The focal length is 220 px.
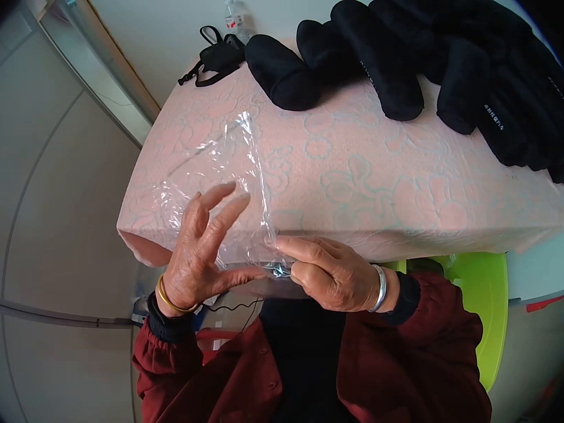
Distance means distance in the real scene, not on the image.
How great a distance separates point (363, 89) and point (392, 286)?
49.5cm

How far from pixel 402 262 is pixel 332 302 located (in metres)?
0.506

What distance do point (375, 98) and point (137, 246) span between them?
28.40 inches

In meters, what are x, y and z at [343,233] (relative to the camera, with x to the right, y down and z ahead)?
(0.103, 0.036, 0.354)

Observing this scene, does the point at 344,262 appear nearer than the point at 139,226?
Yes

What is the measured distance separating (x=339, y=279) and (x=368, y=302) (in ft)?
0.212

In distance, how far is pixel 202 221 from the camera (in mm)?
216

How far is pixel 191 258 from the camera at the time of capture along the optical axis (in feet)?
0.670

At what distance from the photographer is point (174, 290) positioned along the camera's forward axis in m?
0.214

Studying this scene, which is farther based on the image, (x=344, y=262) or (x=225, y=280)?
(x=225, y=280)

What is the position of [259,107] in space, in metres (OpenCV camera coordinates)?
(-0.053, -0.259, 0.490)

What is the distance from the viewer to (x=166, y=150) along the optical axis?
1.546 ft

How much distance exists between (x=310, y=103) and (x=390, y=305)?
16.94 inches

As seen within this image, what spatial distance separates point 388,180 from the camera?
1.211 feet

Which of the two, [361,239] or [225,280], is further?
[361,239]

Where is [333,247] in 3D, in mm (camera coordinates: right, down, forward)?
(55, 37, 223)

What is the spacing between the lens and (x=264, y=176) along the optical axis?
15.87 inches

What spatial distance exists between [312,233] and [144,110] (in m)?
1.214

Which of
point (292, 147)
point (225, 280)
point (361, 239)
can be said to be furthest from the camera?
point (292, 147)

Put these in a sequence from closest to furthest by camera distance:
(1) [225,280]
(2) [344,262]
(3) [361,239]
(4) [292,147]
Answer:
1. (2) [344,262]
2. (1) [225,280]
3. (3) [361,239]
4. (4) [292,147]

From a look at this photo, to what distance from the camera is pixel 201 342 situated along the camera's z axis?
0.916m

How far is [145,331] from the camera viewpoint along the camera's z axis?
8.87 inches

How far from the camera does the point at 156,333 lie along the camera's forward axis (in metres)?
0.218
